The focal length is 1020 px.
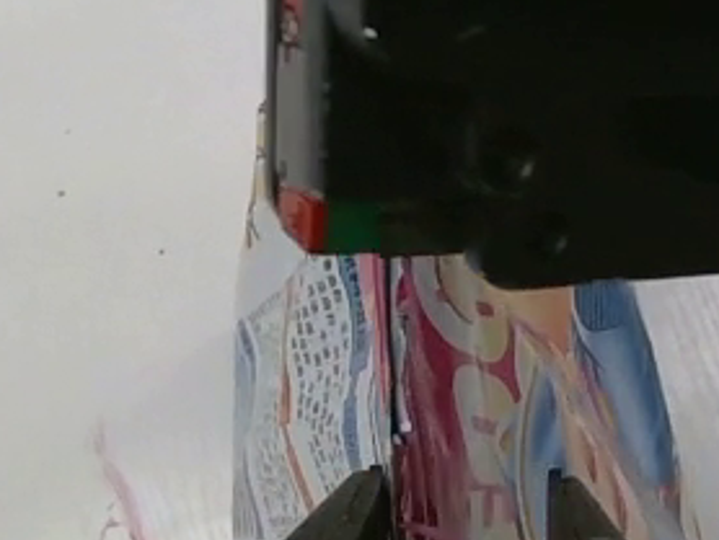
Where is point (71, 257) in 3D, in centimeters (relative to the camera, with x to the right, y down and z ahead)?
(-13.0, -0.5, 48.8)

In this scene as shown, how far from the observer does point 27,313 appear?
19.10 inches

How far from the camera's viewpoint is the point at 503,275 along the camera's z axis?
0.074 meters

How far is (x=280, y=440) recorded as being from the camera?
27.3 cm

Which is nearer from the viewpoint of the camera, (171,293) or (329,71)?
(329,71)

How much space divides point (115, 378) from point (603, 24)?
1.407 ft

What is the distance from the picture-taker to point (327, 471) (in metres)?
0.241

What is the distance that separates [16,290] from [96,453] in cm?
8.5

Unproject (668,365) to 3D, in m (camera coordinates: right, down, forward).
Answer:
(0.134, 0.041, 0.426)

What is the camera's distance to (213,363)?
0.463m

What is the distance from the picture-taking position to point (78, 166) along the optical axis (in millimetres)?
498

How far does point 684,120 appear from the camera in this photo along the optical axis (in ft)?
0.230

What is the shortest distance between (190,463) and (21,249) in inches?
5.05

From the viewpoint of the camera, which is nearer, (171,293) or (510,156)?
(510,156)

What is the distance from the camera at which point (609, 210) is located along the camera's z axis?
73 mm

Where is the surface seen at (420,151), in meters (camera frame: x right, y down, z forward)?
(0.004, -0.008, 0.068)

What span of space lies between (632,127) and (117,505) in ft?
1.384

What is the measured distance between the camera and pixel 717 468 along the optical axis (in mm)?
412

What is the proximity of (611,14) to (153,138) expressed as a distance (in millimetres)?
446

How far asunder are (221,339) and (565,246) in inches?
15.74
